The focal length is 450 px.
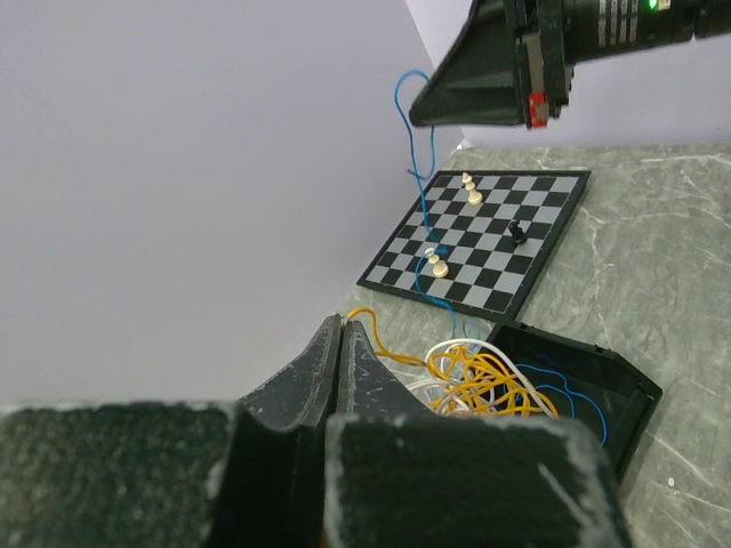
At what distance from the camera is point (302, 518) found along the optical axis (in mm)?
60

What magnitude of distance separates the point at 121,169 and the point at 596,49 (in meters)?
0.556

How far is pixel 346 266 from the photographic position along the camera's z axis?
85.6 centimetres

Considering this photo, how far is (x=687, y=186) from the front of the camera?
64.2 centimetres

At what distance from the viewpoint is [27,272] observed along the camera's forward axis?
20.85 inches

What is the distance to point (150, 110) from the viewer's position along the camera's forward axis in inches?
22.92

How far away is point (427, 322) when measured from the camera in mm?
720

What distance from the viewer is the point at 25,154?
50.5 centimetres

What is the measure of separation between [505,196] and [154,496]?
2.698 ft

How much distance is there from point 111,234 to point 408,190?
1.836 feet

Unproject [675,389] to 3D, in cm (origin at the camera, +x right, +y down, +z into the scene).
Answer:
(34.0, 12.3, 48.2)

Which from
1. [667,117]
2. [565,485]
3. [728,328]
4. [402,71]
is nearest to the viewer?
[565,485]

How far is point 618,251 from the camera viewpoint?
0.630 m

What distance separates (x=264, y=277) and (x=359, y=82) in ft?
1.265

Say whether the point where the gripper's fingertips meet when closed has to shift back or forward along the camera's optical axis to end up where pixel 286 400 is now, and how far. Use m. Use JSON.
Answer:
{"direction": "back", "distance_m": 0.068}

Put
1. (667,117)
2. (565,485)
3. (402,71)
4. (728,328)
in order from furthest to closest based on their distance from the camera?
(402,71) > (667,117) > (728,328) > (565,485)

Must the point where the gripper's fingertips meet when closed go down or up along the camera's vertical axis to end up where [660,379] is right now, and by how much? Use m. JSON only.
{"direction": "down", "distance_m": 0.098}

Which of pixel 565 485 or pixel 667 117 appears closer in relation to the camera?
pixel 565 485

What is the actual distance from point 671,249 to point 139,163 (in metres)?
0.715

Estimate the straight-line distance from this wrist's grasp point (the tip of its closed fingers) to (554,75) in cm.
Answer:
17.5

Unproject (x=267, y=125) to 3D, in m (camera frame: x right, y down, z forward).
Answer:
(-0.150, -0.237, 0.696)

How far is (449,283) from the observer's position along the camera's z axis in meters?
0.723

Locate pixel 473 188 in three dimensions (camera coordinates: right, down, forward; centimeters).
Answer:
(19.9, -16.0, 81.3)

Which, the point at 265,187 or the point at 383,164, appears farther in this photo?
the point at 383,164

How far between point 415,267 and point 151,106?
1.546ft

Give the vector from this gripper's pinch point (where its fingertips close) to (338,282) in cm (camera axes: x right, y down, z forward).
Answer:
(-4.2, -0.7, 69.9)
